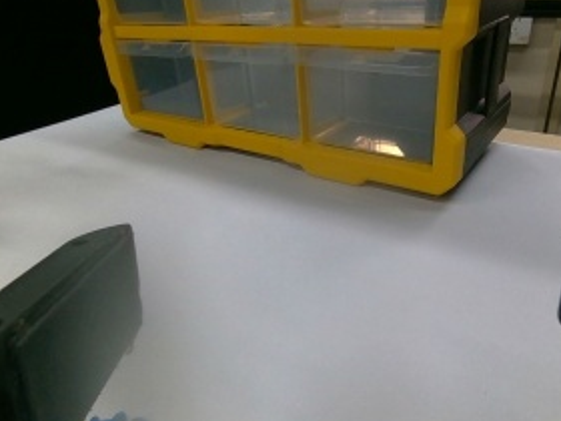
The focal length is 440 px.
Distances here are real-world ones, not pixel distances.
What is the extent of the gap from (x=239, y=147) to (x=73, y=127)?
10.68 inches

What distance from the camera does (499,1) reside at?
283 mm

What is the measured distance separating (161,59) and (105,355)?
1.390ft

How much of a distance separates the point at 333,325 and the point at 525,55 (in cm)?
143.0

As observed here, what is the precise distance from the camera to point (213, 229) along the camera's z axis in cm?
31.2

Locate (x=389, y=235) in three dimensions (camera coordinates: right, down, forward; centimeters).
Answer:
(7.2, 1.7, 28.2)

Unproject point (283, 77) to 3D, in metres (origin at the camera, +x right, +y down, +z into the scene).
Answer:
(0.003, -0.111, 0.364)

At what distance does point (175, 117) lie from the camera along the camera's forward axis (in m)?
0.48

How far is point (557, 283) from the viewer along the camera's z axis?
0.22 m

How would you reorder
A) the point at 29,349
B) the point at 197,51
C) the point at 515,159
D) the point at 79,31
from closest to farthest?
the point at 29,349, the point at 515,159, the point at 197,51, the point at 79,31

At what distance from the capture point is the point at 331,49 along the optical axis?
1.035 feet

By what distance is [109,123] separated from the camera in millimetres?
568

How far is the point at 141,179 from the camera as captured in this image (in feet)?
1.32

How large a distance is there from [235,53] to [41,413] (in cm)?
34.9

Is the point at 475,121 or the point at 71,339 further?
the point at 475,121

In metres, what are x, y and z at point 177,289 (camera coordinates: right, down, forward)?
(-0.059, 0.046, 0.256)

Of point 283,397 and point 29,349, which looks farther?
point 283,397

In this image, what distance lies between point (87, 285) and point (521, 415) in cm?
16.7

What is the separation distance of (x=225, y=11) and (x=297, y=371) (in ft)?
1.01

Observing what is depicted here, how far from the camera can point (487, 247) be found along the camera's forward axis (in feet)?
0.85

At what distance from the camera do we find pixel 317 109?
1.166ft

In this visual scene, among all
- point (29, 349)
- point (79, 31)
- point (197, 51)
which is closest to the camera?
point (29, 349)

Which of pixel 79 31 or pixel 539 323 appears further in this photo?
pixel 79 31
